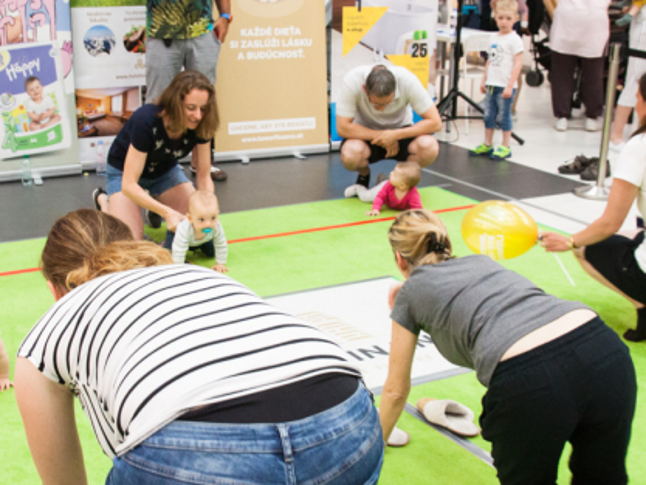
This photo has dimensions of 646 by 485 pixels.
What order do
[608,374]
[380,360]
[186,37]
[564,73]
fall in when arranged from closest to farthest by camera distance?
1. [608,374]
2. [380,360]
3. [186,37]
4. [564,73]

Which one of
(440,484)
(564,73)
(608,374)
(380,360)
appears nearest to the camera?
(608,374)

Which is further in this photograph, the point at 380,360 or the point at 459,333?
the point at 380,360

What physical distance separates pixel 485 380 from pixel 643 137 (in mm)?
1728

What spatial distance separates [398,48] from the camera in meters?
7.52

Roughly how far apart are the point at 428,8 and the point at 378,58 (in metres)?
0.58

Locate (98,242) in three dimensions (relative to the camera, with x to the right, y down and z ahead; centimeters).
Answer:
(-45, 0, 186)

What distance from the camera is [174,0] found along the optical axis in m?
6.20

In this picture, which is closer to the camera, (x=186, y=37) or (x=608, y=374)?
(x=608, y=374)

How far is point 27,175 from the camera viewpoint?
21.3 ft

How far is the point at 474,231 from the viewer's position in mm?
4187

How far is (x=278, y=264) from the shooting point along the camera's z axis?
489 cm

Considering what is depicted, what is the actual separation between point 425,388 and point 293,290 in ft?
3.59

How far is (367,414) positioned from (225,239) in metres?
3.47

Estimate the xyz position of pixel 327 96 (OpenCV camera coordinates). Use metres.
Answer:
(0.04, -1.16, 7.41)

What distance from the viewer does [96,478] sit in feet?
9.60

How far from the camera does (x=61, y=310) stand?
1651 millimetres

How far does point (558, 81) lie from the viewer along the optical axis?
8.61 m

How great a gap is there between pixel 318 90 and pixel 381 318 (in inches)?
140

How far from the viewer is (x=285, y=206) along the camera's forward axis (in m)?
6.03

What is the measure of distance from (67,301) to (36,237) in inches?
151

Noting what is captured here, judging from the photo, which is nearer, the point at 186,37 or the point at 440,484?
the point at 440,484

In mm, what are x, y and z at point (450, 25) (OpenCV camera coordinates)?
(1268, -2169, 9391)
